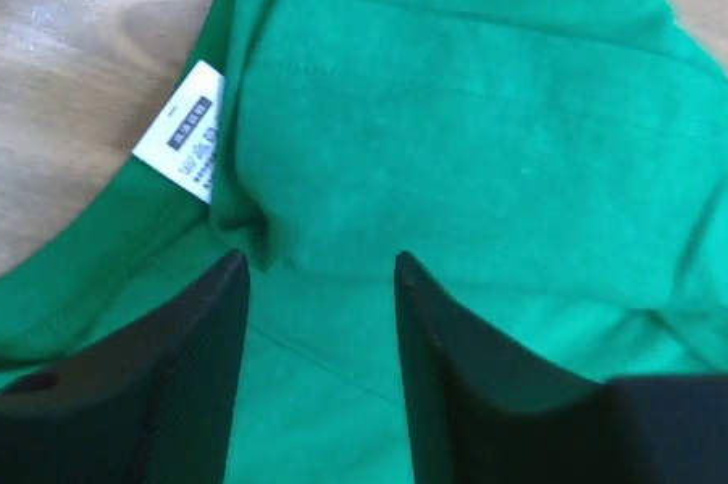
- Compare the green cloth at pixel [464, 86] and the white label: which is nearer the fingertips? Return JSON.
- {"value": "white label"}
